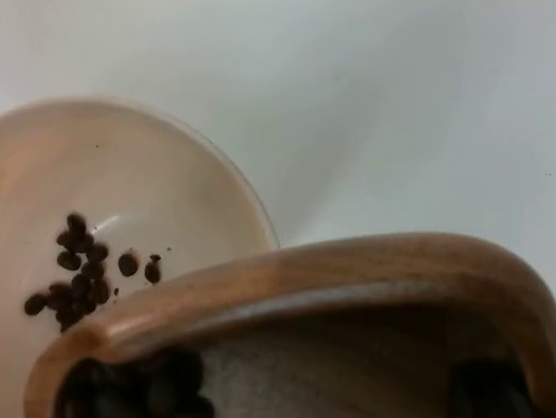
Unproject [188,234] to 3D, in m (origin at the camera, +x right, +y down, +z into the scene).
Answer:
(-0.051, 0.014, 0.365)

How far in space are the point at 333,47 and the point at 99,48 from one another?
0.460 ft

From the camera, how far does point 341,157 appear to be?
15.06 inches

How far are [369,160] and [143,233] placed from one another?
13.8 cm

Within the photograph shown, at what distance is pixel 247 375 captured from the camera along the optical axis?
0.406 feet

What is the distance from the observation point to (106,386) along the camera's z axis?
11.9cm

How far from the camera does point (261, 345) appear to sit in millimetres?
123

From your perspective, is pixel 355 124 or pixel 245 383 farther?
pixel 355 124

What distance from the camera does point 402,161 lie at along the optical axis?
381 millimetres

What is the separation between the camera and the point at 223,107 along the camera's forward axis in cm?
38.8

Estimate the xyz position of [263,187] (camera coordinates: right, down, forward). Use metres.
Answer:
(-0.008, -0.013, 0.383)

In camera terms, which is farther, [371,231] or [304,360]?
[371,231]

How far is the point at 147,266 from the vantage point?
0.37 meters

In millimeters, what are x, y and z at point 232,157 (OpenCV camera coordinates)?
(-27, -31, 385)

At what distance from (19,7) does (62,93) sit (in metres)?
0.06

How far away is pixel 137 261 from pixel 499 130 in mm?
223

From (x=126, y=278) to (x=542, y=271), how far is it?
9.40 inches

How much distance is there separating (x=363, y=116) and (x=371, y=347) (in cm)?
27.7

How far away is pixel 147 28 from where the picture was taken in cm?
39.4

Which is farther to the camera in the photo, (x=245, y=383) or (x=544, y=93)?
(x=544, y=93)

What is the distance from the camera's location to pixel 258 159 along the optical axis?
384 mm
